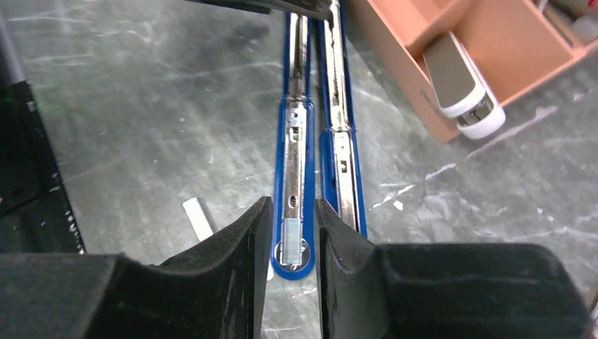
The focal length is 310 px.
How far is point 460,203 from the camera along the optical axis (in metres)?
0.262

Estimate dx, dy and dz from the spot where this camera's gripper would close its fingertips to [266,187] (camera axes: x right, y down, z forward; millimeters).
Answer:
(-27, -2, 118)

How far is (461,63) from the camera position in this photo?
216mm

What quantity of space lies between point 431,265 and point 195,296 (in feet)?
0.122

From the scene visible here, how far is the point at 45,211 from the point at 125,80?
0.136 metres

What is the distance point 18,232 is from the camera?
259 mm

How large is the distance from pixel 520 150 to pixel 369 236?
6.20 inches

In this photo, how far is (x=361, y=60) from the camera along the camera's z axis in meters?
0.292

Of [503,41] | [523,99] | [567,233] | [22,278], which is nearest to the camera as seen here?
[22,278]

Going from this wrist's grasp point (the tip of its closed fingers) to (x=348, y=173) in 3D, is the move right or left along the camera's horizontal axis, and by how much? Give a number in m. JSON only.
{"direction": "right", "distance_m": 0.041}

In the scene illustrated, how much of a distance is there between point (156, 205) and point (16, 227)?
4.72 inches

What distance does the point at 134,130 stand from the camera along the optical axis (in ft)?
0.917

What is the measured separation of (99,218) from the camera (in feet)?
0.862

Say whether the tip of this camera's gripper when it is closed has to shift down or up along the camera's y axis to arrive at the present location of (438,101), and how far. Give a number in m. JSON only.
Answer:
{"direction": "up", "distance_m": 0.065}

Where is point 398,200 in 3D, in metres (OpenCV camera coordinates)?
(0.081, 0.028, 0.263)

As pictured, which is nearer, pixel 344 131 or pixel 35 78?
pixel 344 131

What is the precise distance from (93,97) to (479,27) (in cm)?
34.7

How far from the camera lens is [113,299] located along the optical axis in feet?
0.110

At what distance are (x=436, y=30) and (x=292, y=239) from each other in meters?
0.208

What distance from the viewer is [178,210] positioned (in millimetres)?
263

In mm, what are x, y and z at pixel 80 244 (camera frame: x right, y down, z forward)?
(-191, 65, 258)

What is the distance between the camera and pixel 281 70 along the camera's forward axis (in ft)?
0.955

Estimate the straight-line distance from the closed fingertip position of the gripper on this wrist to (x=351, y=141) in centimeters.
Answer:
11.5

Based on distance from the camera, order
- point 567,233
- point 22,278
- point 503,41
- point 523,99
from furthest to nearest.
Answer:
point 523,99 → point 567,233 → point 503,41 → point 22,278

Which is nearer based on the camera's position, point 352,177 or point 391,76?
point 352,177

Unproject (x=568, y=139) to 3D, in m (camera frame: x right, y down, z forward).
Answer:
(0.239, -0.026, 0.273)
